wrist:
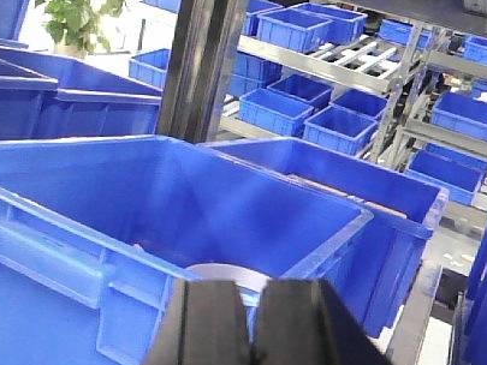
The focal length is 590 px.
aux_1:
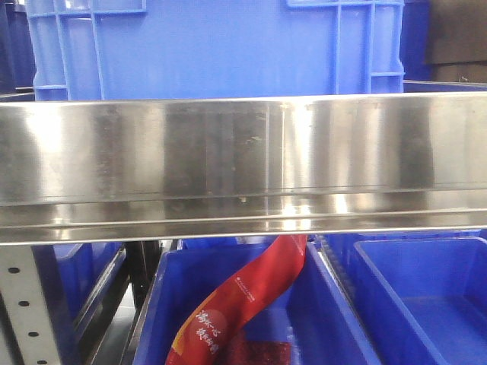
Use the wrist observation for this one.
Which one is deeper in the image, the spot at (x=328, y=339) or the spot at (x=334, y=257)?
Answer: spot at (x=334, y=257)
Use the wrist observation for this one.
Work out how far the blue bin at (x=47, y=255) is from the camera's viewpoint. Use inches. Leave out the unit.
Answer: 16.3
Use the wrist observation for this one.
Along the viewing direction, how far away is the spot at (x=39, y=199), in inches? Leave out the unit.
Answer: 24.8
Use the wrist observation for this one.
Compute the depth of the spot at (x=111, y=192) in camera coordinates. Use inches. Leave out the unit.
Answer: 29.5
